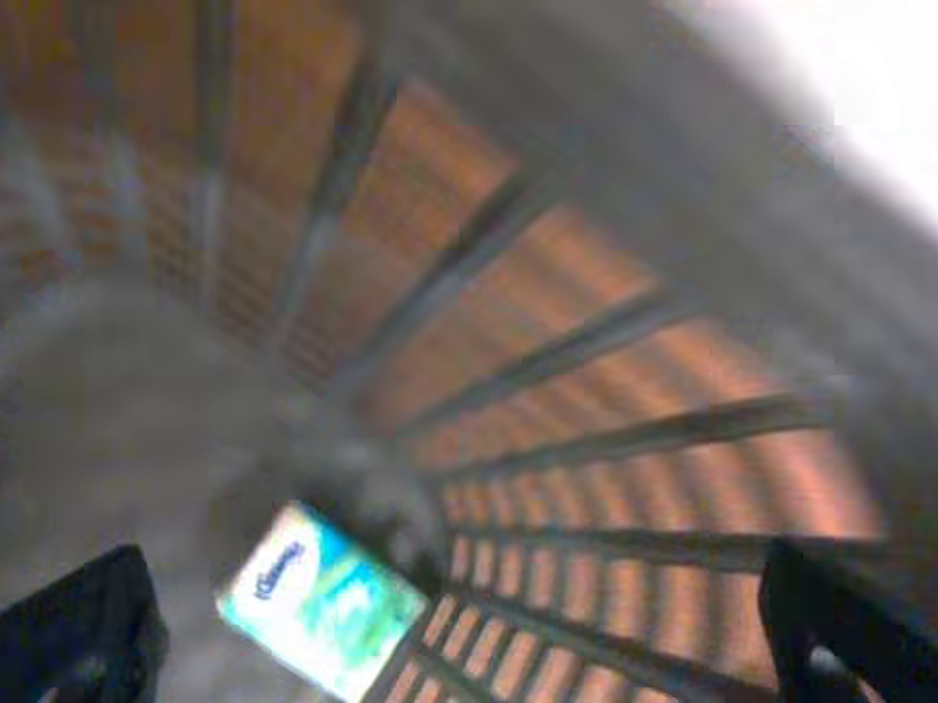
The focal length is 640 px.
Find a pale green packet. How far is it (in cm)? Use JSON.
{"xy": [313, 598], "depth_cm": 27.0}
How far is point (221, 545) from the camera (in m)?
0.274
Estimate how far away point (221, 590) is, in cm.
27.0
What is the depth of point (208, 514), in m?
0.274
